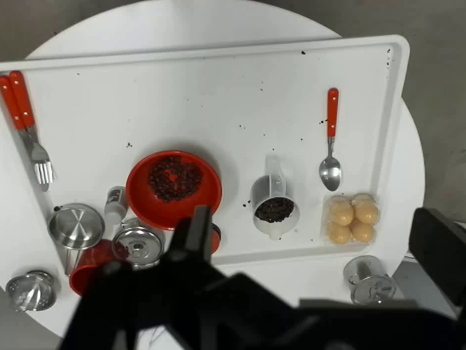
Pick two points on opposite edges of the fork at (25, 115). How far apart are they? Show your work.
True size ≈ 20.6 cm
Edges: (11, 71), (49, 186)
Apparent size = √((49 − 11)² + (186 − 71)²) = 121 px
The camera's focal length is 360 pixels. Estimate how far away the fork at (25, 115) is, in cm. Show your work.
Distance = focal length × true size ÷ apparent size = 360 × 20.6 ÷ 121 = 61.3 cm
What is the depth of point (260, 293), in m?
0.093
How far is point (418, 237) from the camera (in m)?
0.154
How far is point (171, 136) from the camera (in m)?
0.638
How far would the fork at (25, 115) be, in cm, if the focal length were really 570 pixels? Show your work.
Distance = focal length × true size ÷ apparent size = 570 × 20.6 ÷ 121 = 97.0 cm
